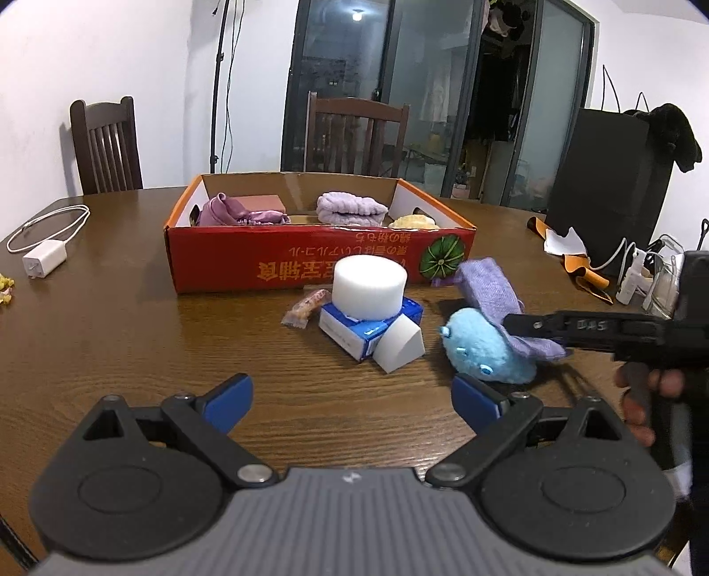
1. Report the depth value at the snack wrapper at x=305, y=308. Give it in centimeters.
Depth: 28.0 centimeters.
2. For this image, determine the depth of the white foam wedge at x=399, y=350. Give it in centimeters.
About 24.2 centimeters from the camera.
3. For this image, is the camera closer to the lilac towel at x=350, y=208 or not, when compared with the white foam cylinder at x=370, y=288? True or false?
false
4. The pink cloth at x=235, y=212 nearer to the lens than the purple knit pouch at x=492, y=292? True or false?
false
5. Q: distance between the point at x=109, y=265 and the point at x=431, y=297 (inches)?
Close to 15.1 inches.
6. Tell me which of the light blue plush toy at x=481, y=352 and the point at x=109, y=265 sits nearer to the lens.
The light blue plush toy at x=481, y=352, by the look of it.
